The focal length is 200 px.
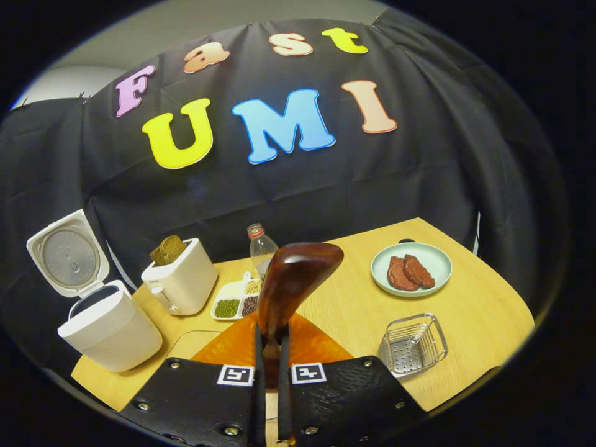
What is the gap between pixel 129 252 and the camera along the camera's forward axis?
0.771 m

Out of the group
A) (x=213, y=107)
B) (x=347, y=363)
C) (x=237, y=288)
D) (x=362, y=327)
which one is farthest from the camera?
(x=213, y=107)

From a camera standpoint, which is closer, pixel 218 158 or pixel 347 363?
pixel 347 363

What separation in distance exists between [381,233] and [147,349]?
30.46 inches

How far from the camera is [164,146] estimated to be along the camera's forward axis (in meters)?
0.640

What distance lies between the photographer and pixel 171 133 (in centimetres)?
62.8

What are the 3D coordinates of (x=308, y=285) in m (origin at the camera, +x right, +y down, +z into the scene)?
(0.005, 0.030, 0.082)

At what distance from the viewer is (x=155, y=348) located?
0.888ft

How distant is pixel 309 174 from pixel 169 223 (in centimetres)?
64.3

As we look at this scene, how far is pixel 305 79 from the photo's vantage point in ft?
1.970

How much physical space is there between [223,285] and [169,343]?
0.909ft

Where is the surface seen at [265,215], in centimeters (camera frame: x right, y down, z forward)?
(-12.7, -3.4, 77.3)

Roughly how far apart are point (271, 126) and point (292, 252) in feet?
2.392

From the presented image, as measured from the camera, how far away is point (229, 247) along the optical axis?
0.812m

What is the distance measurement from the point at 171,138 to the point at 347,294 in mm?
891

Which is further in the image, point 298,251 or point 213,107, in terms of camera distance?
point 213,107

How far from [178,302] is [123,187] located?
719mm

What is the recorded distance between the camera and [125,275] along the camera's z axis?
0.808 m

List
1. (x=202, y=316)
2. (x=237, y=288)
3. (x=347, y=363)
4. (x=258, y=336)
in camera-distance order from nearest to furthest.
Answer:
(x=347, y=363), (x=258, y=336), (x=202, y=316), (x=237, y=288)

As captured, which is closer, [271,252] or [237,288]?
[271,252]

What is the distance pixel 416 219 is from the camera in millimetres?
657

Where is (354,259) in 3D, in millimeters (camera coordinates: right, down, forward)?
(166, 115, 553)

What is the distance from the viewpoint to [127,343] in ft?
0.695
